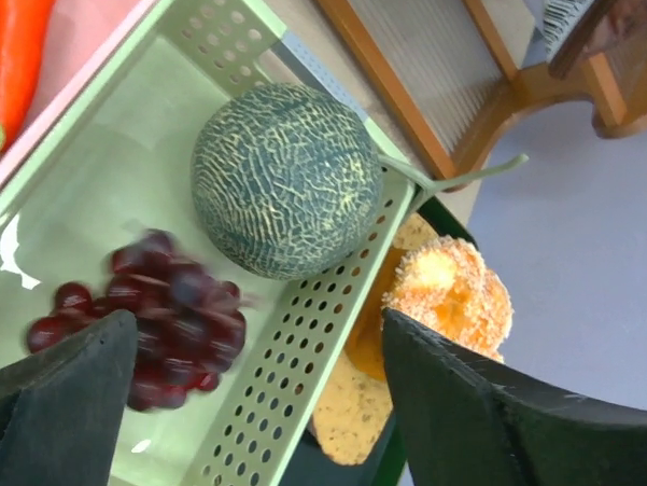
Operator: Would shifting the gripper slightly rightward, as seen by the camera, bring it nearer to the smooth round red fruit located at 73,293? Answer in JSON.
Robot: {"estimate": "no"}
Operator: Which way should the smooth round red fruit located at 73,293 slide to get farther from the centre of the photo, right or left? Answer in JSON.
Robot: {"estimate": "left"}
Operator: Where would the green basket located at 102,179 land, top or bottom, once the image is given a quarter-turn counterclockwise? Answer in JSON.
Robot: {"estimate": "bottom"}
